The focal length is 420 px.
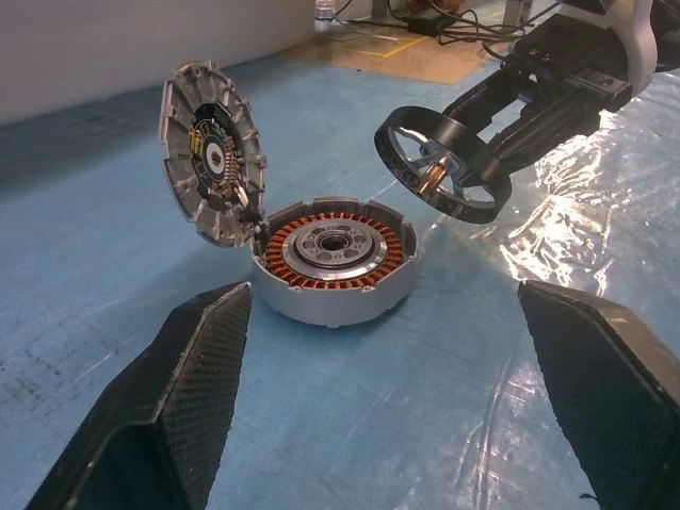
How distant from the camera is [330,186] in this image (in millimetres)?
347

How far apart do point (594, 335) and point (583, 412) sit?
0.01 m

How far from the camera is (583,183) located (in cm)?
34.7

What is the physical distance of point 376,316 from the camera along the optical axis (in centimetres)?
21.4

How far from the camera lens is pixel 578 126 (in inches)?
8.64

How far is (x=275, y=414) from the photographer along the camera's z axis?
0.18 meters

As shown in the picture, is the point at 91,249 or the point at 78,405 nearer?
the point at 78,405

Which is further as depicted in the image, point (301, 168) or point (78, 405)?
point (301, 168)

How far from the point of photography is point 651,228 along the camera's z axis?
29.0 centimetres

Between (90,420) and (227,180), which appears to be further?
(227,180)

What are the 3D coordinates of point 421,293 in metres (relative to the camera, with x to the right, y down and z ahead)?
(0.047, 0.022, 0.240)

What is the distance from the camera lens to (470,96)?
25.1 centimetres

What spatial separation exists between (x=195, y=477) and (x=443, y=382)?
5.58 inches

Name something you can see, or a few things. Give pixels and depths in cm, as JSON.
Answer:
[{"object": "rotor", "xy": [442, 164], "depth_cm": 23.7}]

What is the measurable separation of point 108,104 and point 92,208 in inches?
10.36

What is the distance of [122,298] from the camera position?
244 mm

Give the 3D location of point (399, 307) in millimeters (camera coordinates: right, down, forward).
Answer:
(33, 29, 232)

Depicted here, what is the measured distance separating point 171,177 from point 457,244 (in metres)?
0.18
